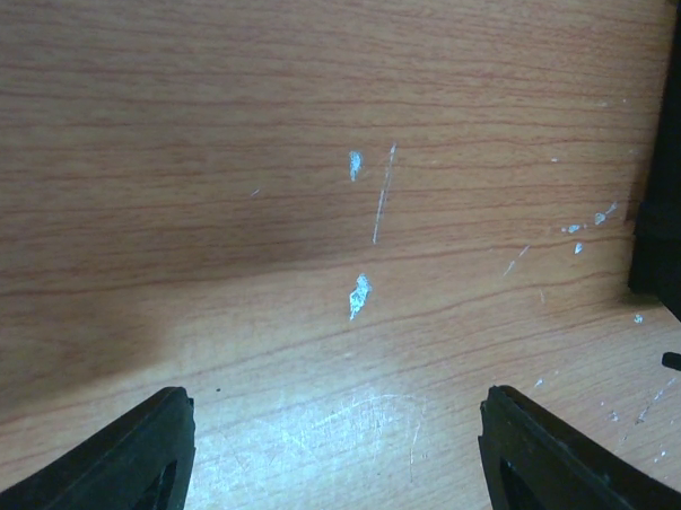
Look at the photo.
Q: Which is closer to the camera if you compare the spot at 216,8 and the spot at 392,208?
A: Comparing how far the spot at 216,8 and the spot at 392,208 are from the camera, the nearer is the spot at 216,8.
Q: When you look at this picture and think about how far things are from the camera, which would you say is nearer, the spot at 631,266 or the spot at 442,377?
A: Of the spot at 631,266 and the spot at 442,377, the lower depth value goes to the spot at 442,377.
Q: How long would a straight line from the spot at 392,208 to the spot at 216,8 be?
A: The vector from the spot at 392,208 to the spot at 216,8 has a length of 2.8 inches.
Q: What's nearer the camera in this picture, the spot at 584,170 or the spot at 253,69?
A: Between the spot at 584,170 and the spot at 253,69, the one more in the foreground is the spot at 253,69.
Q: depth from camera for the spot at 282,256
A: Measured from the camera, the spot at 282,256 is 4.7 inches away.
